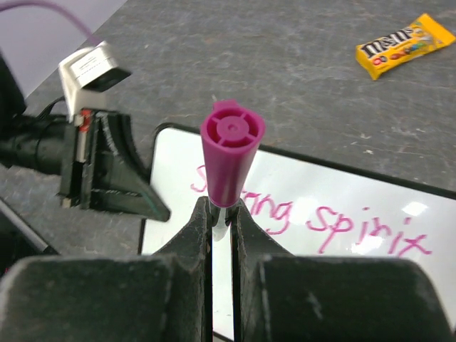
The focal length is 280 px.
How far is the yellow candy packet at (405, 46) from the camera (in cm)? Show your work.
Physical size ≈ 5.0 cm
Opposite edges: (398, 31), (411, 60)
Size in the image = √((411 - 398)² + (60 - 31)²) = 32 px
Depth = focal length × physical size / size in the image = 280 × 5.0 / 32 = 43.8 cm
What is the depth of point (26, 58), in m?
0.570
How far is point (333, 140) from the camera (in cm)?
39.4
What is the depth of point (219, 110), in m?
0.061
